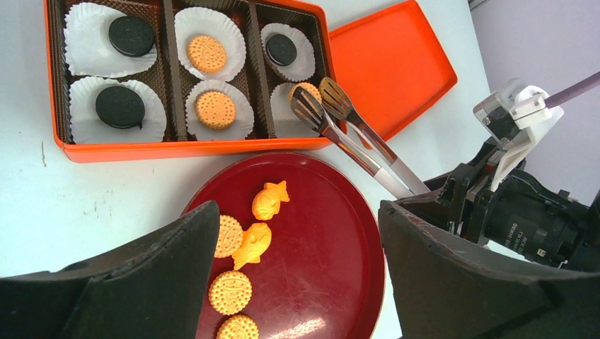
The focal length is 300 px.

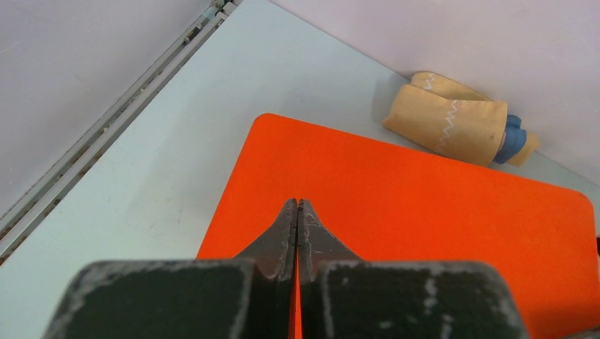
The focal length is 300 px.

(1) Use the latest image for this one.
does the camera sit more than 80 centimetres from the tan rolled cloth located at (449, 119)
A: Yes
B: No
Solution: B
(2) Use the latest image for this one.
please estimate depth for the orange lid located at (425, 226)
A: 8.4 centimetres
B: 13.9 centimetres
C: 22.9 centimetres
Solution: C
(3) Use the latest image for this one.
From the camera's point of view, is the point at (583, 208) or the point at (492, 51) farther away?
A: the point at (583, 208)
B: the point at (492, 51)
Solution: B
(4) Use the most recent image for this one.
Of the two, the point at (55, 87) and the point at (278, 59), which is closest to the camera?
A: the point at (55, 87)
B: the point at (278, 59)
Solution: A
